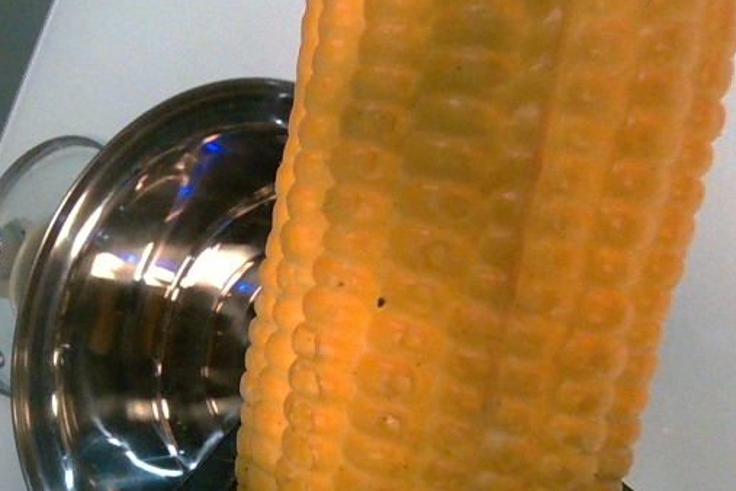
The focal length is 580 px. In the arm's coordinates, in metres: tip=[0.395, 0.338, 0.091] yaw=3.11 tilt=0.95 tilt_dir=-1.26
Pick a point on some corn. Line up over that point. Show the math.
Corn: pixel (463, 313)
Where the gripper would land: (391, 432)
Gap right in the picture ≈ 0.023 m
Gap up in the picture ≈ 0.006 m
Picture right, in the arm's axes = (cos(yaw), sin(yaw)) = (cos(3.11), sin(3.11)) = (-1.000, 0.032)
Picture up, in the arm's axes = (-sin(yaw), cos(yaw)) = (-0.032, -1.000)
Move = gap right × picture right + gap up × picture up = 0.023 × (-1.000, 0.032) + 0.006 × (-0.032, -1.000) = (-0.023, -0.005) m
Goal = tip + move = (0.395, 0.338) + (-0.023, -0.005) = (0.372, 0.333) m
Length of the move = √((-0.023)² + (-0.005)²) = 0.024 m
Lined up to begin with (within 0.02 m)? 0.024 ≥ 0.02, so no
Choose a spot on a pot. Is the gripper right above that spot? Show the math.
Pot: pixel (129, 339)
Where the gripper would land: (391, 432)
Gap right in the picture ≈ -0.226 m
Gap up in the picture ≈ 0.086 m
Picture right, in the arm's axes = (cos(yaw), sin(yaw)) = (cos(3.11), sin(3.11)) = (-1.000, 0.032)
Picture up, in the arm's axes = (-sin(yaw), cos(yaw)) = (-0.032, -1.000)
Move = gap right × picture right + gap up × picture up = -0.226 × (-1.000, 0.032) + 0.086 × (-0.032, -1.000) = (0.223, -0.093) m
Goal = tip + move = (0.395, 0.338) + (0.223, -0.093) = (0.618, 0.245) m
Length of the move = √(0.223² + (-0.093)²) = 0.242 m
Lined up (within 0.02 m)? 0.242 ≥ 0.02, so no
